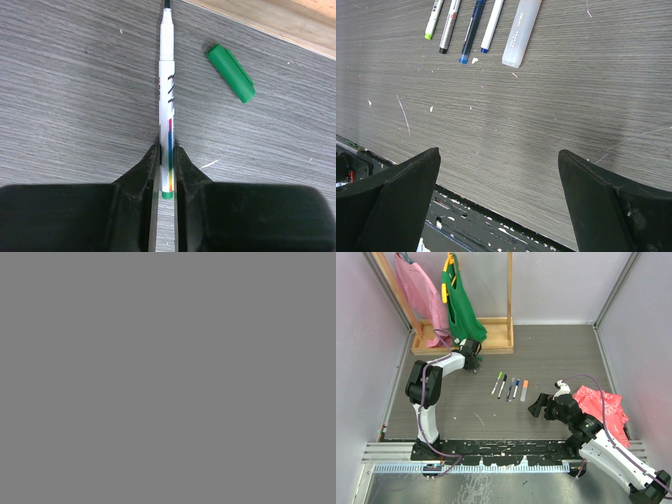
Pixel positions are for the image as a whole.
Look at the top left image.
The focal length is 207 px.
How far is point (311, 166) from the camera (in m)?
0.172
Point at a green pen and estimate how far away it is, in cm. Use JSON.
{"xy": [167, 94], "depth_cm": 13.3}
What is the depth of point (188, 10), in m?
0.126
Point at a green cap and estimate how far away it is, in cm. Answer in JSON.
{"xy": [231, 72], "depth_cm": 13.2}
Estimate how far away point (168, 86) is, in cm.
13.1
